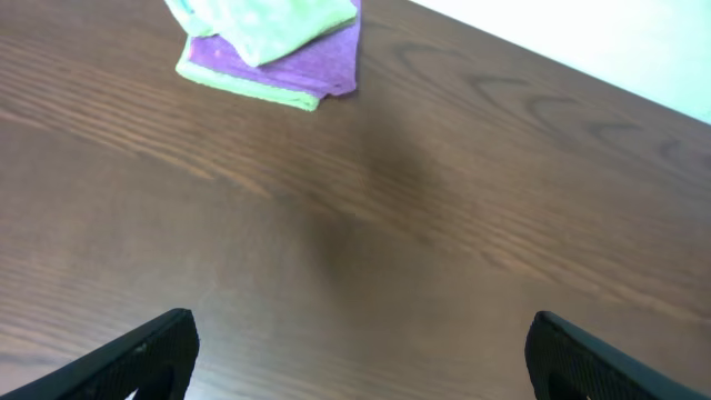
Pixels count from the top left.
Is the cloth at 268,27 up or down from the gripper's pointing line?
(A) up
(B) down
A
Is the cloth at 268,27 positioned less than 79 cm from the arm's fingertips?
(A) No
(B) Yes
B
